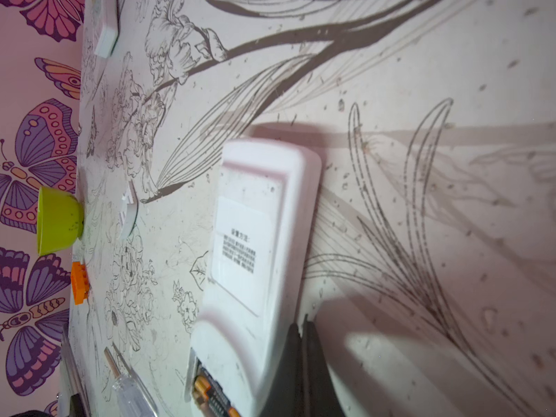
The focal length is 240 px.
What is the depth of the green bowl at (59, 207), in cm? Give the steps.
Real span ≈ 9.4 cm
Edge pixels: (58, 250), (62, 191)
Span in the image = √((62 − 58)² + (250 − 191)²) = 59 px
Distance = focal length × real span / span in the image = 240 × 9.4 / 59 = 38.2 cm
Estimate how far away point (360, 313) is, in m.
0.086
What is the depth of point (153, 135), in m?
0.218
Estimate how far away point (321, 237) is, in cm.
9.7
